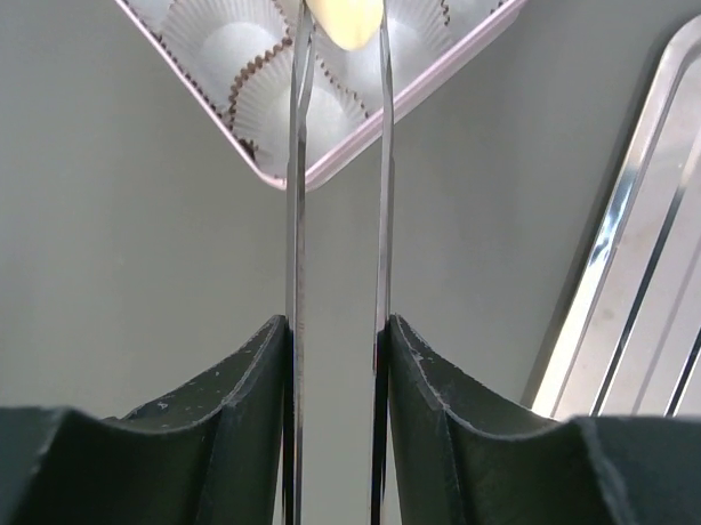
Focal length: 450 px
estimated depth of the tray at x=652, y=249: 26.7 centimetres
